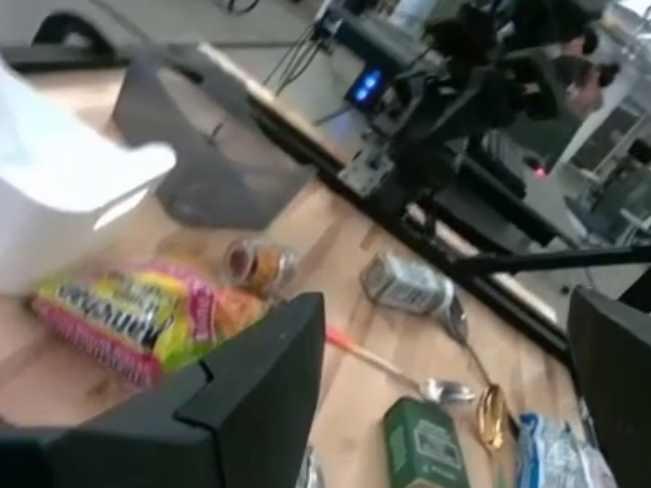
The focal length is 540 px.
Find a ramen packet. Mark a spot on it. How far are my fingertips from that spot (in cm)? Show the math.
Where the fingertips would meet: at (451, 312), depth ≈ 11.0 cm
Ramen packet: at (147, 313), depth ≈ 31.4 cm
Forward = object depth − fingertip depth = 31.4 − 11.0 = 20.4 cm
Right of the fingertips ≈ -15.8 cm
Down from the fingertips ≈ 3.7 cm
Distance = √(forward² + right² + down²) = √(20.4² + (-15.8)² + 3.7²) = 26.1 cm
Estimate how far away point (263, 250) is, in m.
0.470
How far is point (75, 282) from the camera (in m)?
0.330
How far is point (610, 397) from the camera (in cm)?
9.0
